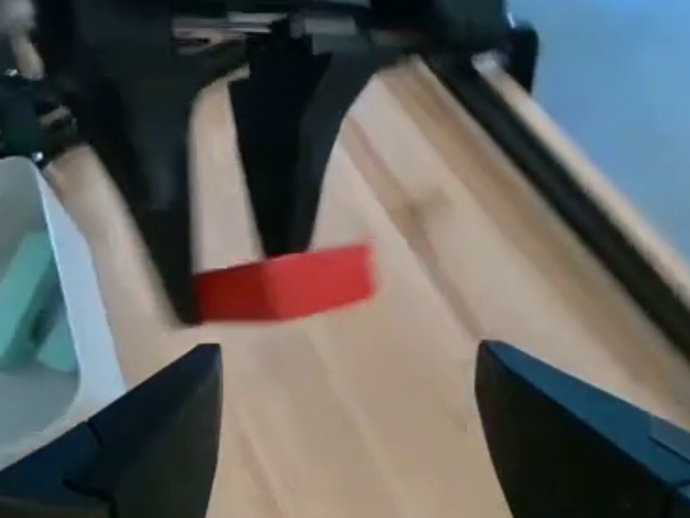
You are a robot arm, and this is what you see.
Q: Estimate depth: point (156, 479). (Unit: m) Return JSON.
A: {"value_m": 0.070}
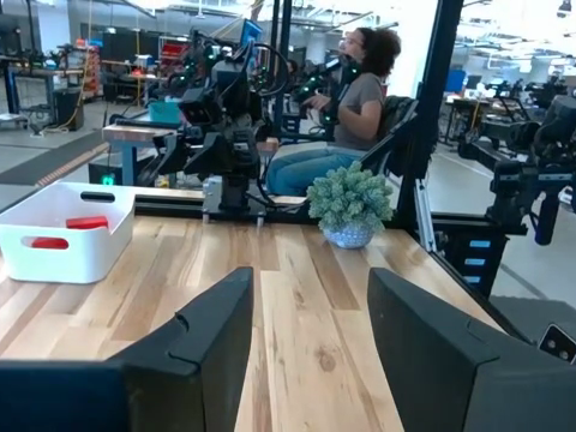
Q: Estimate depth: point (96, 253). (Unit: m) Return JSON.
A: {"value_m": 0.508}
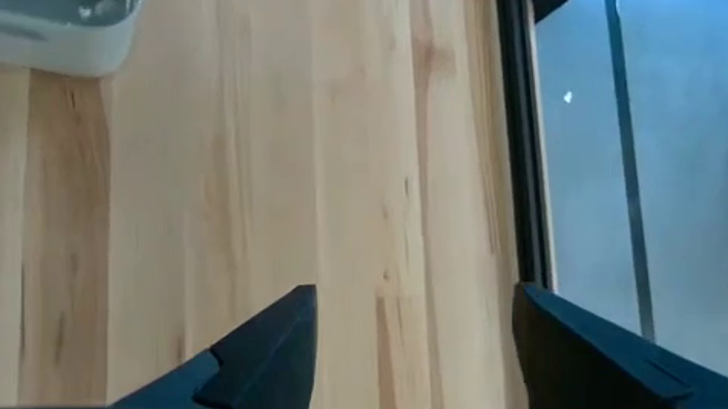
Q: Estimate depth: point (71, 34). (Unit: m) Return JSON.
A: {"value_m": 0.250}
